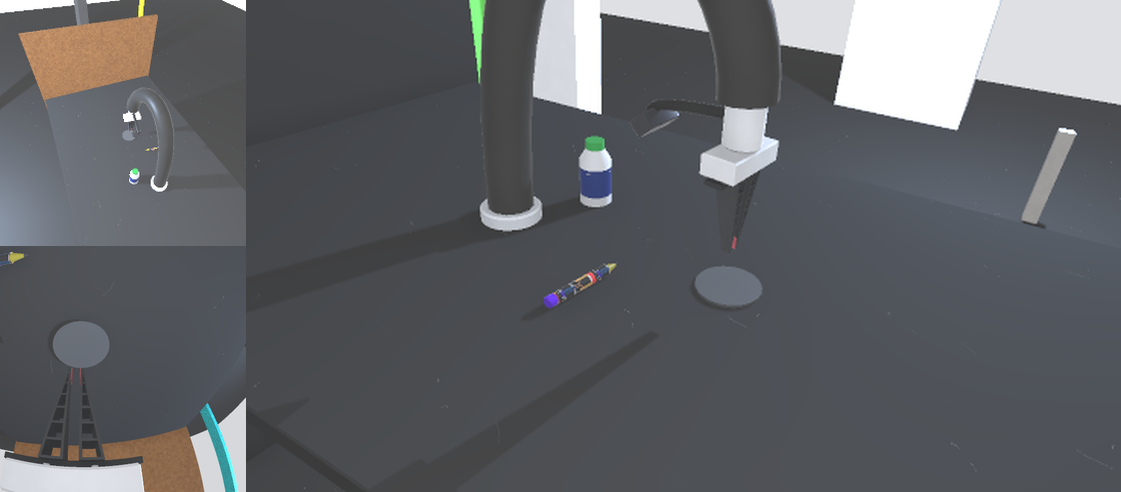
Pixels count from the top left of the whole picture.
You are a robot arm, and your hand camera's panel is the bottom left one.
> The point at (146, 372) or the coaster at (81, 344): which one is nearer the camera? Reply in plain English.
Measured from the camera, the closer of the point at (146, 372) and the coaster at (81, 344) is the coaster at (81, 344).
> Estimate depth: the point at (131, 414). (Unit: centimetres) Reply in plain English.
The picture puts the point at (131, 414) at a depth of 41.3 cm.
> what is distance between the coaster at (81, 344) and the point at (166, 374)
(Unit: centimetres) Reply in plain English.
A straight line from the coaster at (81, 344) to the point at (166, 374) would be 19.6 cm long.
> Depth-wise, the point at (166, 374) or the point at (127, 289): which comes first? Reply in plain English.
Of the point at (166, 374) and the point at (127, 289), the shallower in depth is the point at (127, 289).
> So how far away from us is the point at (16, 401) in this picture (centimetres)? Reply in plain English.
Seen from the camera, the point at (16, 401) lies at a depth of 27.8 cm.
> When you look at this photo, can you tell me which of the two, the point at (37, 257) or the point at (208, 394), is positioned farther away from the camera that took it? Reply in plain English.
In this photo, of the point at (37, 257) and the point at (208, 394), the more distant one is the point at (208, 394).
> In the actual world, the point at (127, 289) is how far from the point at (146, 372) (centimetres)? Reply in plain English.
The point at (127, 289) and the point at (146, 372) are 16.7 cm apart.
